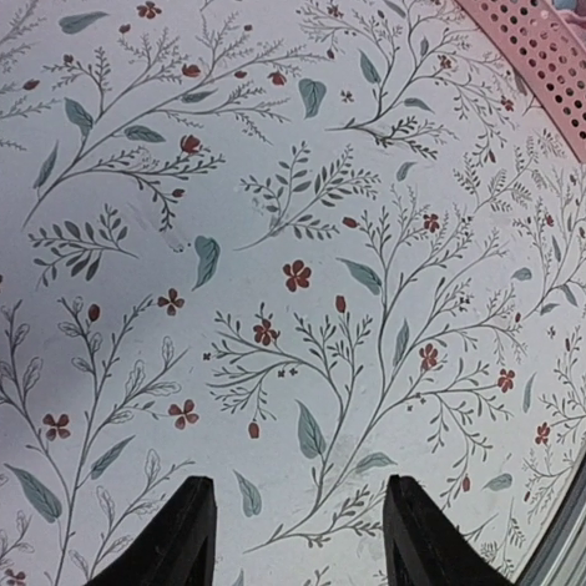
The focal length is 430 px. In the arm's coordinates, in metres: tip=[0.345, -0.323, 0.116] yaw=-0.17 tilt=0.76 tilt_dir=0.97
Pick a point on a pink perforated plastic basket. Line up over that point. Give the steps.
Pink perforated plastic basket: pixel (518, 18)
Where the gripper would land: (216, 437)
Error right in the image: about 0.254 m
Error up in the image: about 0.349 m
Image right, in the arm's axes = (cos(yaw), sin(yaw)) = (cos(-0.17), sin(-0.17)) = (0.986, -0.169)
Image up, in the arm's axes = (-sin(yaw), cos(yaw)) = (0.169, 0.986)
Move = error right * image right + error up * image up = 0.254 * (0.986, -0.169) + 0.349 * (0.169, 0.986) = (0.309, 0.301) m
New position = tip + move = (0.345, -0.323) + (0.309, 0.301) = (0.654, -0.022) m
Length of the move = sqrt(0.309^2 + 0.301^2) = 0.431 m
Lined up before the move (within 0.02 m)? 0.431 >= 0.02, so no
